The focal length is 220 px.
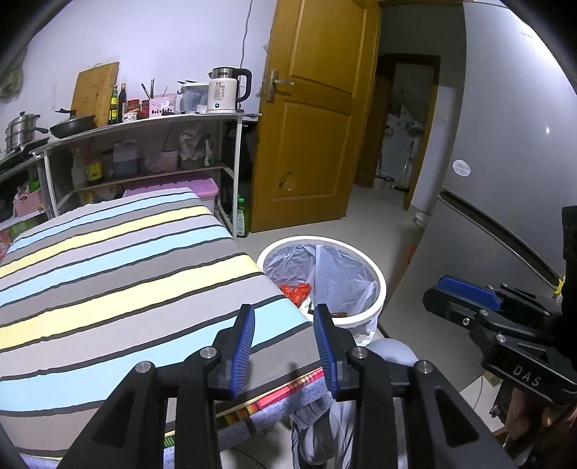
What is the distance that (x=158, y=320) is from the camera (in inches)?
8.41

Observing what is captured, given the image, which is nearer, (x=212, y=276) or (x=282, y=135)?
(x=212, y=276)

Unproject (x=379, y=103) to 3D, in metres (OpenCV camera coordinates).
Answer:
(1.219, -1.943, 2.237)

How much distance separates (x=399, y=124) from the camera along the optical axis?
8.683 ft

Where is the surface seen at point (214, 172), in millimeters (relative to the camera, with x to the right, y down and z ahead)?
(-471, -527, 1345)

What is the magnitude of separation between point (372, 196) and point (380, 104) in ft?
4.247

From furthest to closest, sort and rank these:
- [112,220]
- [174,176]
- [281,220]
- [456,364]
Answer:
[281,220]
[174,176]
[456,364]
[112,220]

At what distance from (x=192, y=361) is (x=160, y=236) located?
34.5 centimetres

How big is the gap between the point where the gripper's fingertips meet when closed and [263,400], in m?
0.101

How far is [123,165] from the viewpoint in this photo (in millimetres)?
934

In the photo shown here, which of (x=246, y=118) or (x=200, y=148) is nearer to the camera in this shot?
(x=200, y=148)

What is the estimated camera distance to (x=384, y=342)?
30.7cm

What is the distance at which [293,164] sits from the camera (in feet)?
4.149

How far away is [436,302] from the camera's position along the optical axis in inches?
4.89

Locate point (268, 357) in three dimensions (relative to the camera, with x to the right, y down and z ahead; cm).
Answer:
(-1.7, 10.4, 20.1)

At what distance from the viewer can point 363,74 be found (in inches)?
42.79

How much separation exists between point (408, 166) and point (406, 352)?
12.490 ft

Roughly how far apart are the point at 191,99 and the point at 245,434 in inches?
51.79

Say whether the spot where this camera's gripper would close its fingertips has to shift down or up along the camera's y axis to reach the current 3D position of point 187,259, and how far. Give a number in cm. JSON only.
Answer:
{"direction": "up", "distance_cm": 2.4}

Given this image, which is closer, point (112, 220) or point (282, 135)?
point (112, 220)

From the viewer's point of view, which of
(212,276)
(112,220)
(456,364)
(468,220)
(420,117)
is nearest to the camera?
(212,276)

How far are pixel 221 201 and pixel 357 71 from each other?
1.334 metres

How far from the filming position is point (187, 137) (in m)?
0.976

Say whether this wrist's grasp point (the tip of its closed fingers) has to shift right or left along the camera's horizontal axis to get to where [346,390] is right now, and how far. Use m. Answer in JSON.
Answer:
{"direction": "right", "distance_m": 0.021}

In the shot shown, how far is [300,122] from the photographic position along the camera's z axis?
3.695ft

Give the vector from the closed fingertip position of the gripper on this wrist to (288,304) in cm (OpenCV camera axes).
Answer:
(0.3, 3.0, 13.9)

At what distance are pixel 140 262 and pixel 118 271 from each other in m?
0.040
